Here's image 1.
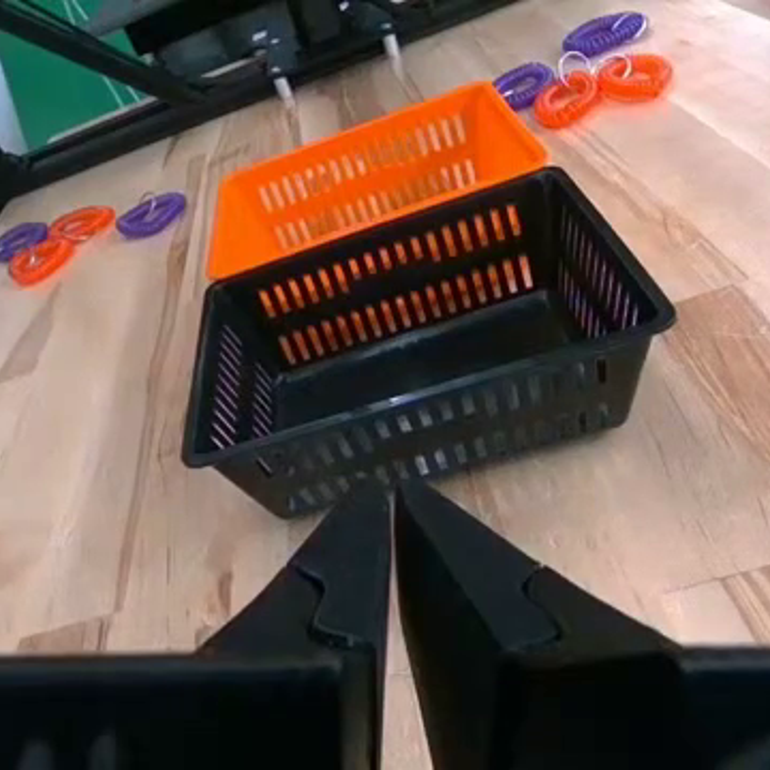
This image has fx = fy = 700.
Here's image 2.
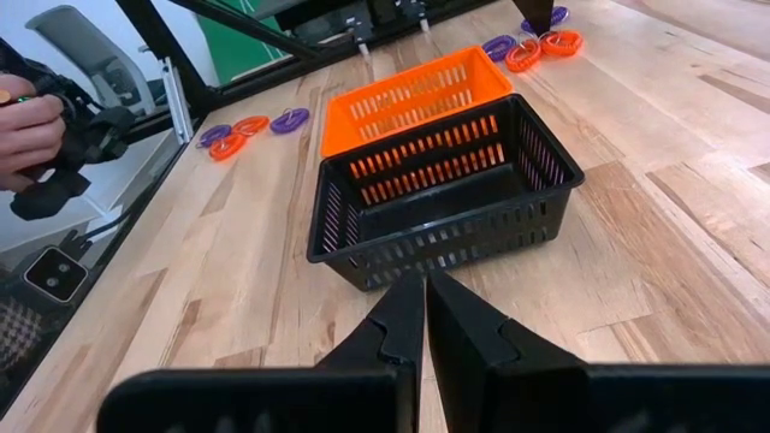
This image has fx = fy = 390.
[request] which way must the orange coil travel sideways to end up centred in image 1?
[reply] left
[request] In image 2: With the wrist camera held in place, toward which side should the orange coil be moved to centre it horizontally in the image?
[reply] left
